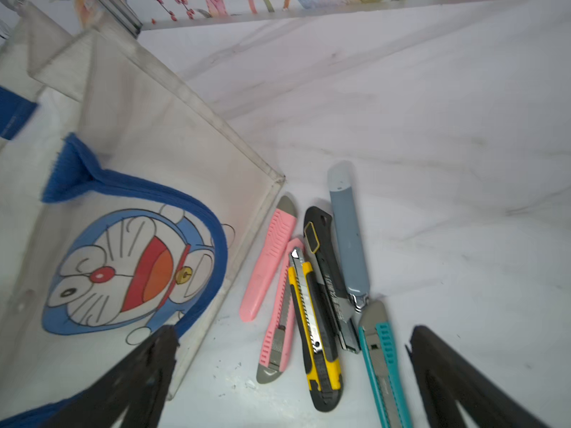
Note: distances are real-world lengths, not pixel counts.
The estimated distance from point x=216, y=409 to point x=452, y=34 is 21.5 inches.
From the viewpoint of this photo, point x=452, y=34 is 12.1 inches away.
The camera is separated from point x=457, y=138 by 10.9 inches.
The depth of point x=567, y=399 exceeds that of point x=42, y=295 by 1.6 inches.
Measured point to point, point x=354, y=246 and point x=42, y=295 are 10.6 inches apart.
